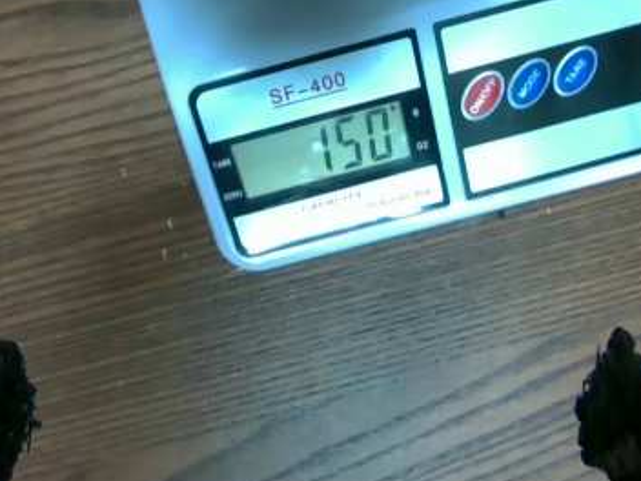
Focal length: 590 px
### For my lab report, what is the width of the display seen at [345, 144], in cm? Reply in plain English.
The real width of the display seen at [345, 144] is roughly 2 centimeters.

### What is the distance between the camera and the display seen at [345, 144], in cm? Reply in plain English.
From the viewpoint of this photo, the display seen at [345, 144] is 18 centimeters away.

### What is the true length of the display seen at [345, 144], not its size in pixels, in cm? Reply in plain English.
The longest measurement of the display seen at [345, 144] is around 5 centimeters.

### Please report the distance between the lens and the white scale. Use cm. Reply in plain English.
In camera coordinates, the white scale has a depth of 18 centimeters.

